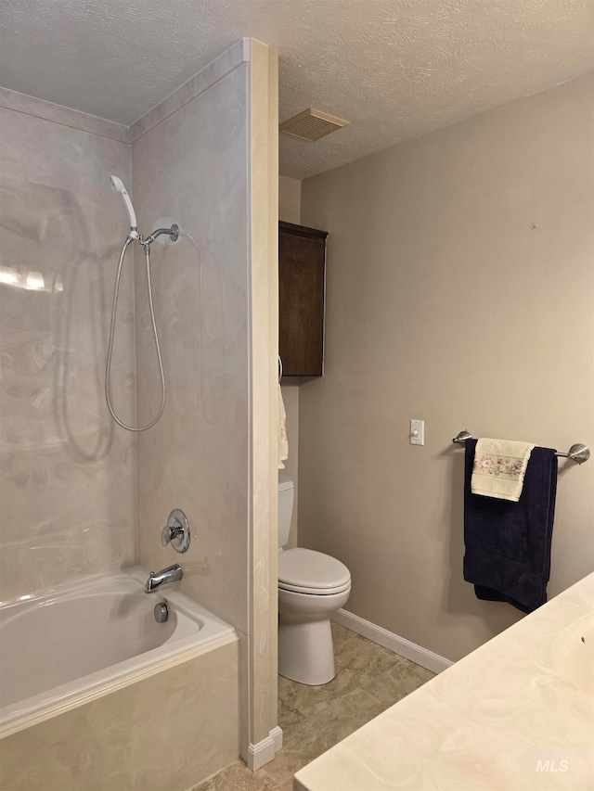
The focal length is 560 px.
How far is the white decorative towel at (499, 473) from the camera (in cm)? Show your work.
Opposite edges: (506, 440), (495, 498)
Real span ~ 23.1 cm
Span in the image = sqrt((506 - 495)**2 + (498 - 440)**2) = 59 px
Distance from the camera = focal length * real span / span in the image = 560 * 23.1 / 59 = 219.3 cm
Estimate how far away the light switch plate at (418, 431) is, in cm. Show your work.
Opposite edges: (417, 419), (416, 445)
Real span ~ 12.0 cm
Span in the image = sqrt((417 - 416)**2 + (445 - 419)**2) = 26 px
Distance from the camera = focal length * real span / span in the image = 560 * 12.0 / 26 = 258.5 cm
